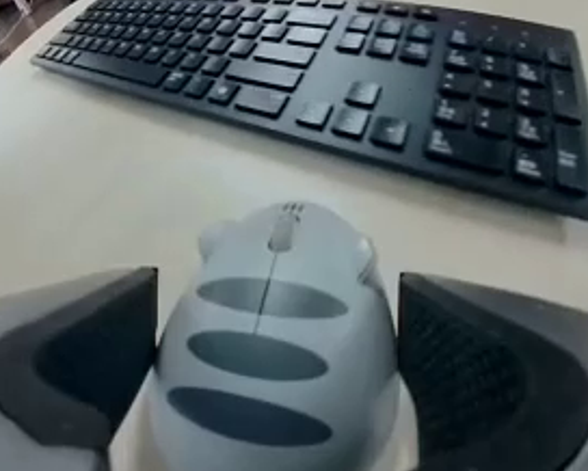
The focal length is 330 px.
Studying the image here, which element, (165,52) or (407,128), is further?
(165,52)

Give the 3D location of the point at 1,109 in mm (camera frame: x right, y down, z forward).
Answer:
(-269, -91, 217)

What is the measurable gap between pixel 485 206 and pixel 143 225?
0.155 metres

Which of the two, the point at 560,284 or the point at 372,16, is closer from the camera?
the point at 560,284

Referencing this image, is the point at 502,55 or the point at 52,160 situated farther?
the point at 52,160

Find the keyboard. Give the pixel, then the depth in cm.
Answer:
(323,72), 15.6 cm

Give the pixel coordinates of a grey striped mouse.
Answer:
(277, 385)

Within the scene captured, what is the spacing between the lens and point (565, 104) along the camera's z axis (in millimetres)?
119

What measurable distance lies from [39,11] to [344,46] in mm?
3918

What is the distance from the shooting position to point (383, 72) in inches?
5.86

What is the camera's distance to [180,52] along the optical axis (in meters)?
0.180

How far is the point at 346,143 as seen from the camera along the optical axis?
0.461ft

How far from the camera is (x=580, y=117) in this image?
11.5 centimetres

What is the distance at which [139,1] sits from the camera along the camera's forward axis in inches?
8.81

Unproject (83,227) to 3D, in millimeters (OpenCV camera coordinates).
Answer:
(-108, 3, 155)

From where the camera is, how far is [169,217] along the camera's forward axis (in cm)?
15.2

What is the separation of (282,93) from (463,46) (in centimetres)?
10.4

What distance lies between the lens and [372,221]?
13.8 cm

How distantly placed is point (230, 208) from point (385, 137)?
0.253ft
